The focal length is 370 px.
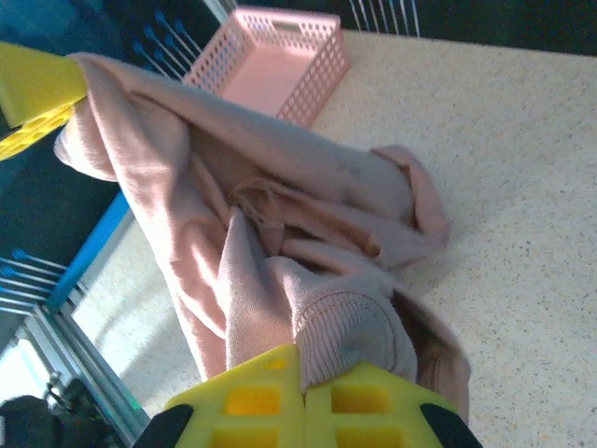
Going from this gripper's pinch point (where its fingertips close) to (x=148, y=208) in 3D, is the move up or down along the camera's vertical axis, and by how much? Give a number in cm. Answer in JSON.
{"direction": "up", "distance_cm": 4.4}

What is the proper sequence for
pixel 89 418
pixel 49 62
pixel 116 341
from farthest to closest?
1. pixel 116 341
2. pixel 89 418
3. pixel 49 62

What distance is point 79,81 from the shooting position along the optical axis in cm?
16.5

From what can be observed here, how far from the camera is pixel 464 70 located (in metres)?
0.511

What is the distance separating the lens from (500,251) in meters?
0.406

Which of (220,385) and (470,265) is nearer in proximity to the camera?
(220,385)

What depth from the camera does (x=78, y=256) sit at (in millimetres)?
754

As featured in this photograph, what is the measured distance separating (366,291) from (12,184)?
2.446 ft

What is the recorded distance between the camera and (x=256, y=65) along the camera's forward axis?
0.709 metres

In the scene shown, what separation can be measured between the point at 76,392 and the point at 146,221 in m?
0.573

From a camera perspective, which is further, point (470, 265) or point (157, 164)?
point (470, 265)

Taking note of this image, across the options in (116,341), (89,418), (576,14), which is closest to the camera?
(576,14)

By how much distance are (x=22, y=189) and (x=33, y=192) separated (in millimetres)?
17

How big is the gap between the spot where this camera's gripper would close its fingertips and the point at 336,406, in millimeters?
23

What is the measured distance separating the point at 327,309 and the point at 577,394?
0.378 metres

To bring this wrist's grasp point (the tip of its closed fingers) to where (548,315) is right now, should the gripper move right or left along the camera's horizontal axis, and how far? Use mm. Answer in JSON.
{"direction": "right", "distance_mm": 250}

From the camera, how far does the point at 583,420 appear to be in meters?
0.324

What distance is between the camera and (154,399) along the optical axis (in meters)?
0.527

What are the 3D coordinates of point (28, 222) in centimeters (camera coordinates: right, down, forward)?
(-50.0, -1.0, 66.5)

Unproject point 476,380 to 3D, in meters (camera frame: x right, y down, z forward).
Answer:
(0.180, 0.156, 0.370)

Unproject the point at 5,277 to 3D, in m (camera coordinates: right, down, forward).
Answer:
(-0.547, 0.093, 0.670)

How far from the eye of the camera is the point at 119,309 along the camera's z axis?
62.6 cm

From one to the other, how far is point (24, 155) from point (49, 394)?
0.410 meters

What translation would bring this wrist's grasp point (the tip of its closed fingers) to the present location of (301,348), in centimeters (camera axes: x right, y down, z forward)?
(-0.1, -0.9, -1.5)

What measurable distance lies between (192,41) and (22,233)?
19.81 inches

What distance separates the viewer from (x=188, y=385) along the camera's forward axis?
20.14 inches
